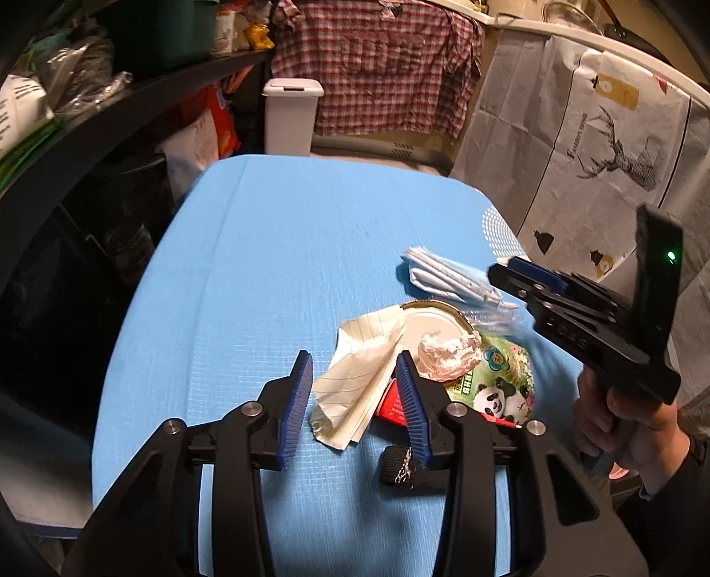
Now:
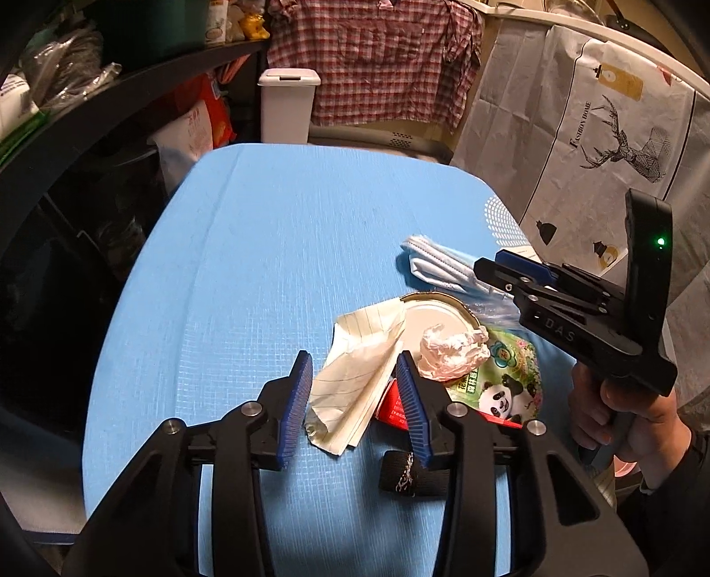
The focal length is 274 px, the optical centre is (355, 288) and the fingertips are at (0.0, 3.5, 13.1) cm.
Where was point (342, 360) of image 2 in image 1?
[346, 361]
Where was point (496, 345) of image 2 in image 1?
[490, 350]
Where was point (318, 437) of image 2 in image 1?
[323, 433]
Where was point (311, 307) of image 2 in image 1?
[316, 313]
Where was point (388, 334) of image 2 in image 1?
[388, 338]
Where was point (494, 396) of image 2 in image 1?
[487, 397]
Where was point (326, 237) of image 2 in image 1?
[330, 246]
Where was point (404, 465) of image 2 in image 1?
[403, 459]
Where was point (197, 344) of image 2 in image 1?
[209, 346]
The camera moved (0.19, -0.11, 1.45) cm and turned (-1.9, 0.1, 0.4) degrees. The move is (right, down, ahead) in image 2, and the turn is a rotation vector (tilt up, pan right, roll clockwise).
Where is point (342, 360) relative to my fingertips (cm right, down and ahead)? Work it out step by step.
In image 1: (346, 361)
Lens distortion: small
Corrected for the turn = (346, 361) rotated by (1.9, -0.1, -0.4) degrees = (346, 351)
Disparity in y = 351 − 360 = -9 px, too small to triangulate
Depth ≈ 12.9 cm
Right of the camera = (x − centre x) × depth ÷ focal length = (342 − 355) × 12.9 ÷ 274 = -0.6 cm
Down from the camera = (y − centre y) × depth ÷ focal length = (360 − 288) × 12.9 ÷ 274 = 3.4 cm
From the fingertips = (right, down, depth) − fingertips = (-0.6, 3.4, 12.9) − (0.0, 3.5, 13.1) = (-0.6, -0.1, -0.2) cm
If I closed now, would that point be between the fingertips? yes
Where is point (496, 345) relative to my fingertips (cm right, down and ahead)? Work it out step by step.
In image 1: (490, 350)
Lens distortion: too large to triangulate
Depth ≈ 19.8 cm
Right of the camera ≈ 11.5 cm
Down from the camera ≈ 4.6 cm
From the fingertips = (right, down, depth) − fingertips = (11.5, 4.6, 19.8) − (0.0, 3.5, 13.1) = (11.5, 1.1, 6.7) cm
If I closed now, would that point be between the fingertips? no
